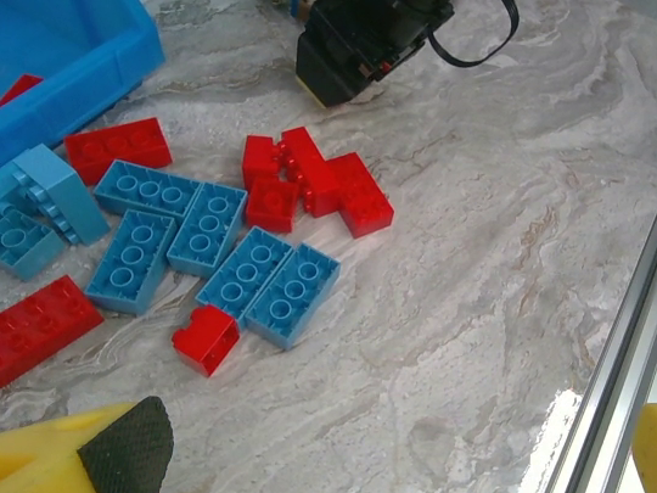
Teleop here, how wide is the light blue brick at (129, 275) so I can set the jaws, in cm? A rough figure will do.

4cm

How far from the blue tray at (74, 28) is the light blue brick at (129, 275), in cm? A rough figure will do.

24cm

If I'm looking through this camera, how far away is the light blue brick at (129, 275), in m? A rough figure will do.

0.30m

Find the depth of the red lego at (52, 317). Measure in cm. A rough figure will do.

27cm

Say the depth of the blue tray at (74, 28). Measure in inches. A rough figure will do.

16in

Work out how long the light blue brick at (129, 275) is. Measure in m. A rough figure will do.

0.07m

